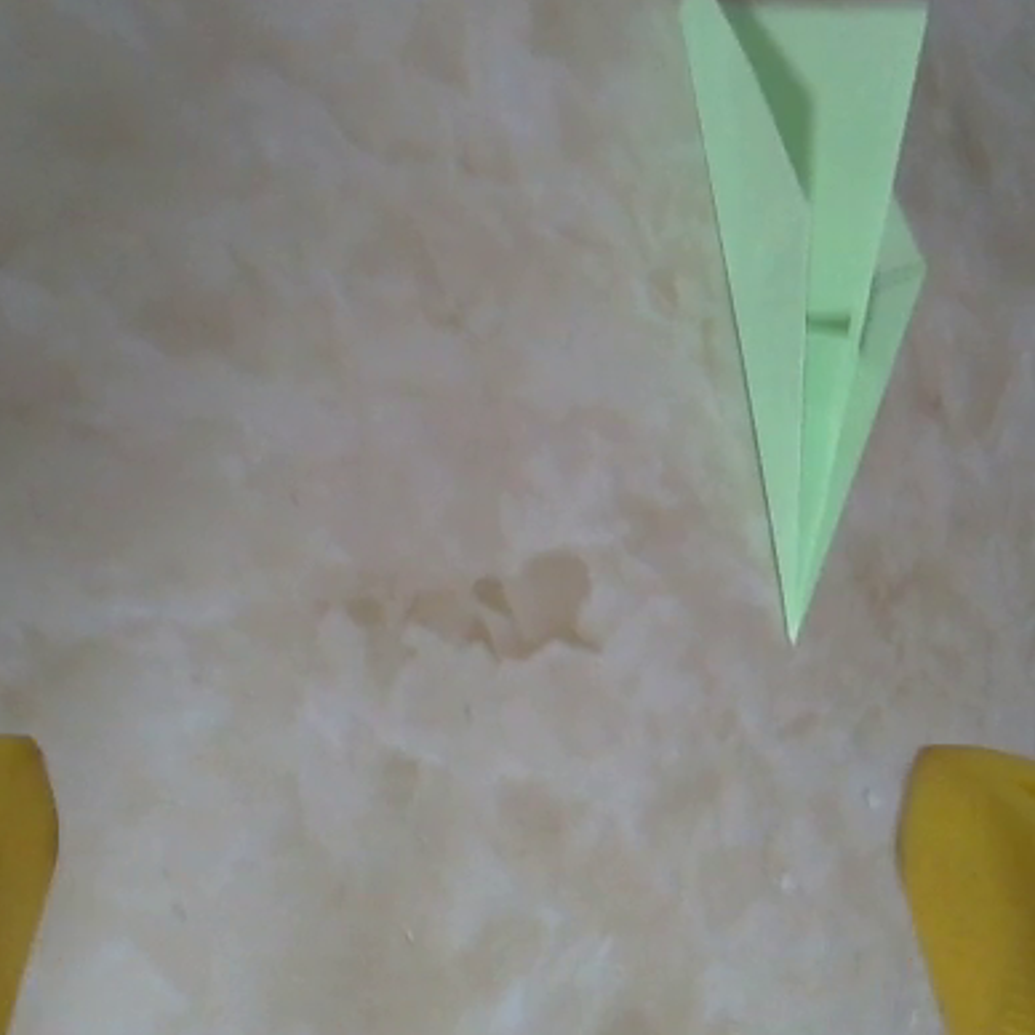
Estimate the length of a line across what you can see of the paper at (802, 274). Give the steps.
Physical size: about 19.5 cm
Edges: (802, 4), (802, 625)
Apparent size = 625 - 4 = 621 px
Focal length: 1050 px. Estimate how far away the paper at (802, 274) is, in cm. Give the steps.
Depth = focal length * physical size / apparent size = 1050 * 19.5 / 621 = 33.0 cm
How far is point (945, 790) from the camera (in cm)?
8.6
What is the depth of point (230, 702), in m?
0.219
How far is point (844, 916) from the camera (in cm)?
33.0
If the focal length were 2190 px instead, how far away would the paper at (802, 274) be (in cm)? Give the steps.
Depth = focal length * physical size / apparent size = 2190 * 19.5 / 621 = 68.8 cm
